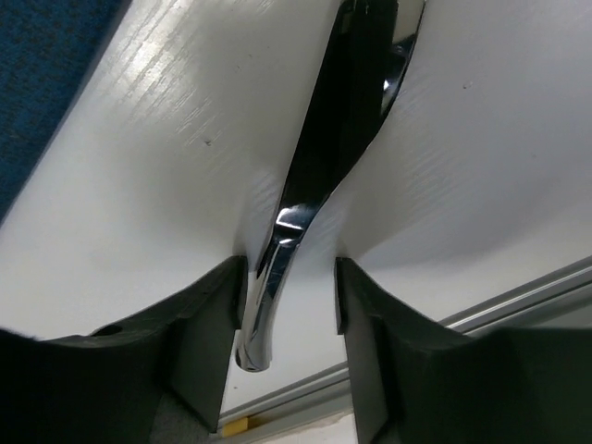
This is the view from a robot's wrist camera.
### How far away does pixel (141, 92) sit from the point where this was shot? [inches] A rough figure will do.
Roughly 4 in from the viewpoint.

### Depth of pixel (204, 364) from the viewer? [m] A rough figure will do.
I'd estimate 0.10 m.

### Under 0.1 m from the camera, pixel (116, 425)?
Yes

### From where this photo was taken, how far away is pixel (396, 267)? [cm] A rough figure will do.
14 cm, roughly.

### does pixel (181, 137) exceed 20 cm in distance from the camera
No

